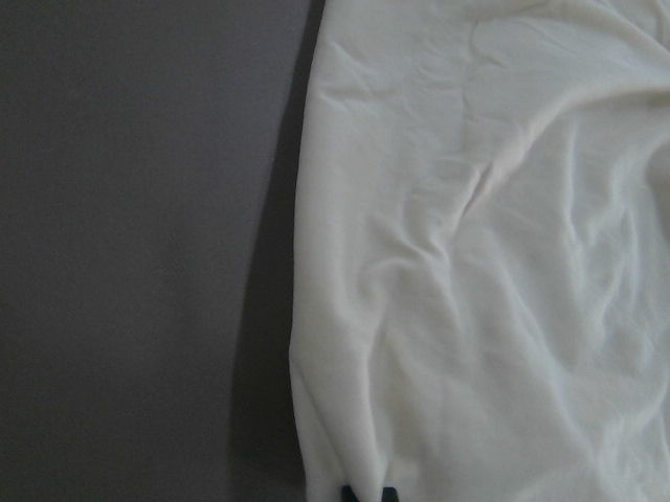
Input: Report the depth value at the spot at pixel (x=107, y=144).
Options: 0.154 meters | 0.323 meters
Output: 0.154 meters
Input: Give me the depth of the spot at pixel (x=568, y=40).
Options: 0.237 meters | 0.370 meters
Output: 0.237 meters
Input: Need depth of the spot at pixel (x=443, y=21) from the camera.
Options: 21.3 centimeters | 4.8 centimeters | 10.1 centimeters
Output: 21.3 centimeters
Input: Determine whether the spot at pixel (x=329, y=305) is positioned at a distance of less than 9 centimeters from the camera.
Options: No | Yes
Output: No
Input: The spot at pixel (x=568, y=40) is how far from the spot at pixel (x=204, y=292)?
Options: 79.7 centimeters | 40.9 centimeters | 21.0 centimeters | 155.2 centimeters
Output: 21.0 centimeters
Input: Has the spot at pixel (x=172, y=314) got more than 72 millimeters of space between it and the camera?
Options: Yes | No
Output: Yes
